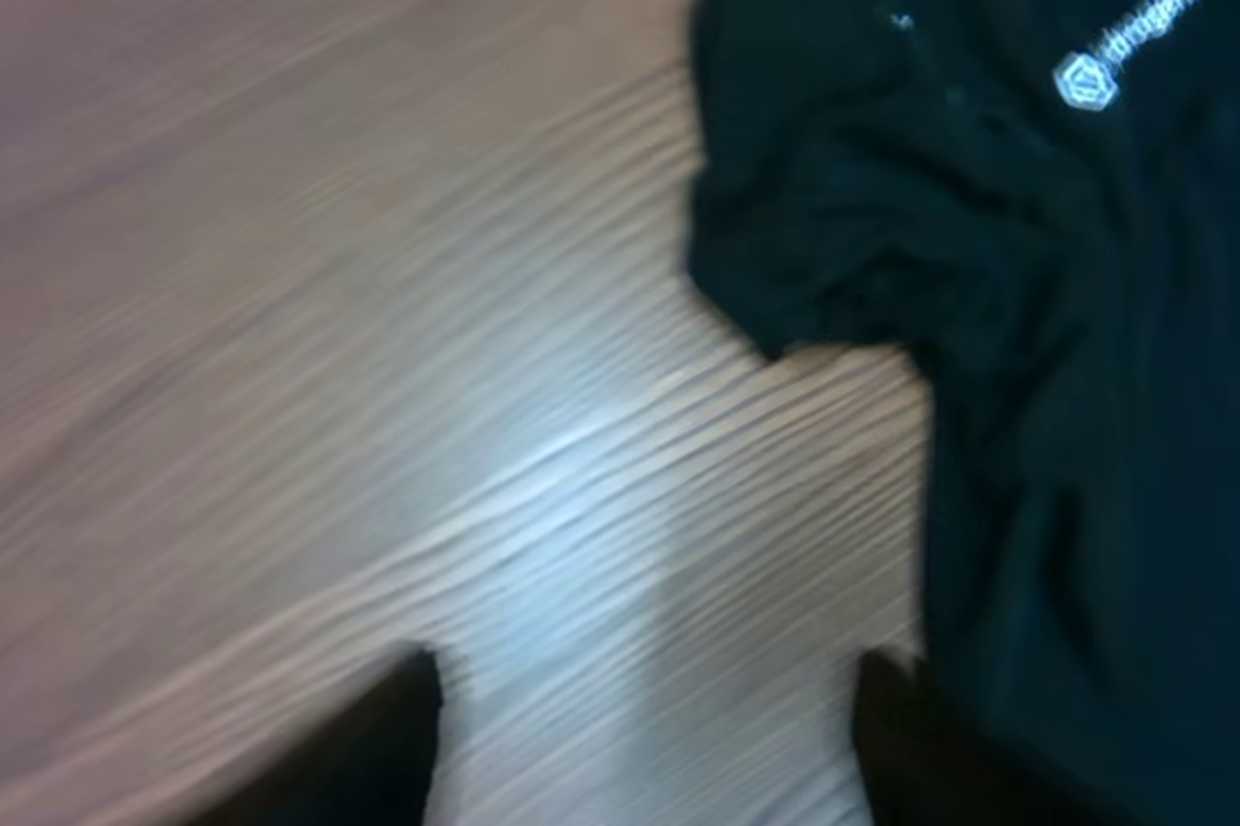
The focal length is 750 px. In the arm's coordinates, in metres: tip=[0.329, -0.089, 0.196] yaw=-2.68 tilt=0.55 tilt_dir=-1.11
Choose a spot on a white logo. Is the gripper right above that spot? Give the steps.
White logo: pixel (1089, 72)
Where the gripper would land: (646, 561)
Gap right in the image ~ 0.191 m
Gap up in the image ~ 0.211 m
Image right, in the arm's axes = (cos(yaw), sin(yaw)) = (cos(-2.68), sin(-2.68)) = (-0.895, -0.445)
Image up, in the arm's axes = (-sin(yaw), cos(yaw)) = (0.445, -0.895)
Move = gap right * image right + gap up * image up = 0.191 * (-0.895, -0.445) + 0.211 * (0.445, -0.895) = (-0.077, -0.274) m
Target = tip + move = (0.329, -0.089) + (-0.077, -0.274) = (0.252, -0.363) m
Distance to move = sqrt((-0.077)**2 + (-0.274)**2) = 0.285 m
Lined up (within 0.02 m)? 0.285 >= 0.02, so no
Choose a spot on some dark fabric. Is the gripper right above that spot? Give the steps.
Dark fabric: pixel (1114, 262)
Where the gripper would land: (646, 561)
Gap right in the image ~ 0.192 m
Gap up in the image ~ 0.123 m
Image right, in the arm's axes = (cos(yaw), sin(yaw)) = (cos(-2.68), sin(-2.68)) = (-0.895, -0.445)
Image up, in the arm's axes = (-sin(yaw), cos(yaw)) = (0.445, -0.895)
Move = gap right * image right + gap up * image up = 0.192 * (-0.895, -0.445) + 0.123 * (0.445, -0.895) = (-0.117, -0.196) m
Target = tip + move = (0.329, -0.089) + (-0.117, -0.196) = (0.212, -0.285) m
Distance to move = sqrt((-0.117)**2 + (-0.196)**2) = 0.228 m
Lined up (within 0.02 m)? 0.228 >= 0.02, so no
